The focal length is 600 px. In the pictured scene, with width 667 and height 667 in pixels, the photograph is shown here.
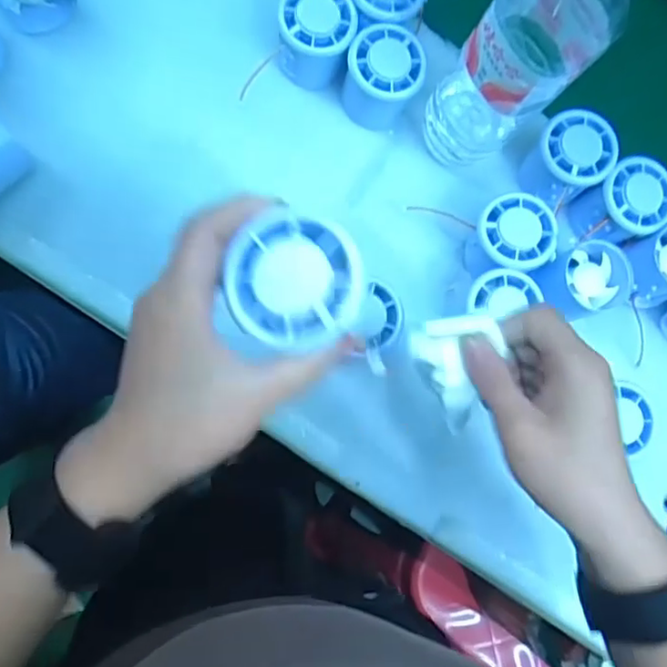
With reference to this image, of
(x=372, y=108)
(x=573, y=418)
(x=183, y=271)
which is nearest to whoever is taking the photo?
(x=183, y=271)

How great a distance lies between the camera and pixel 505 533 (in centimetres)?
43.9

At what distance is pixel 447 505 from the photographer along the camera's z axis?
0.448 metres

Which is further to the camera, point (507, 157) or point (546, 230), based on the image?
point (507, 157)

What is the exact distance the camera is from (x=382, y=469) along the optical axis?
0.448 meters

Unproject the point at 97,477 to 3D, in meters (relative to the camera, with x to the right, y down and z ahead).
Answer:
(-0.092, 0.056, 0.234)

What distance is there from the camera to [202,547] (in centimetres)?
51.2

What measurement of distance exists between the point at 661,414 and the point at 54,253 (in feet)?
1.604

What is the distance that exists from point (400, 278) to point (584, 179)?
15.1 cm

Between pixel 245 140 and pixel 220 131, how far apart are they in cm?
1.9

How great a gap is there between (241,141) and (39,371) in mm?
221

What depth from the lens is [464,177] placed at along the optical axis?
0.481 metres

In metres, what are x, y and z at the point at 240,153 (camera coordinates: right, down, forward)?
(-0.071, -0.137, 0.456)

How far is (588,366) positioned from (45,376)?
34.8 cm

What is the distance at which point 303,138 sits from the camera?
0.467 m

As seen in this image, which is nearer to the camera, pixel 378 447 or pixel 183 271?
pixel 183 271

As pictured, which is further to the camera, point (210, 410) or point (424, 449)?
point (424, 449)

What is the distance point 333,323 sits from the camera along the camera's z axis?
0.234 meters

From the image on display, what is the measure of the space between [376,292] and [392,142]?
0.460 ft

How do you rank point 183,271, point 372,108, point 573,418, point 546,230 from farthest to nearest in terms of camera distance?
point 372,108
point 546,230
point 573,418
point 183,271

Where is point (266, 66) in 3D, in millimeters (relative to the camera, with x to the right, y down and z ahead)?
(-50, -199, 450)

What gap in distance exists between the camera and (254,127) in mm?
456

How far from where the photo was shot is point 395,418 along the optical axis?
17.65 inches
